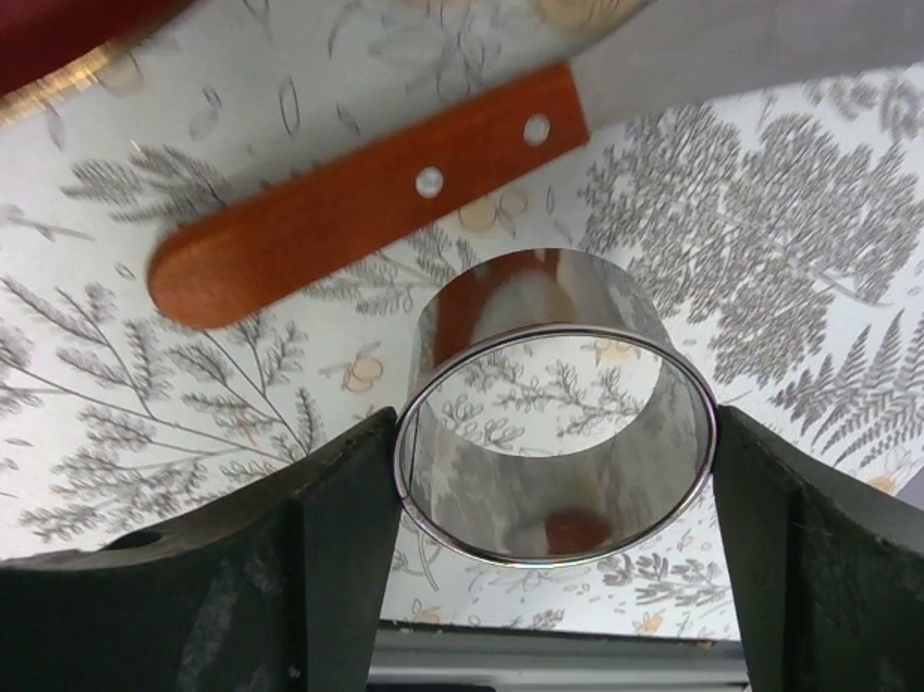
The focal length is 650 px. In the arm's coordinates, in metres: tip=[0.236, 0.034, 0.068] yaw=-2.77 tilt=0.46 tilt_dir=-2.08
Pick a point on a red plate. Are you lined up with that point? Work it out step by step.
Red plate: pixel (11, 26)
Going straight down, the gripper lands at: (483, 289)
Offset right in the picture ~ -0.091 m
Offset up in the picture ~ 0.081 m
Picture right, in the arm's axes = (cos(yaw), sin(yaw)) = (cos(-2.77), sin(-2.77)) = (-0.932, -0.363)
Picture up, in the arm's axes = (-sin(yaw), cos(yaw)) = (0.363, -0.932)
Move = offset right * picture right + offset up * picture up = -0.091 * (-0.932, -0.363) + 0.081 * (0.363, -0.932) = (0.114, -0.042) m
New position = tip + move = (0.236, 0.034) + (0.114, -0.042) = (0.350, -0.008) m
Distance to move = sqrt(0.114**2 + (-0.042)**2) = 0.121 m
Lined up (within 0.02 m)? 0.121 >= 0.02, so no
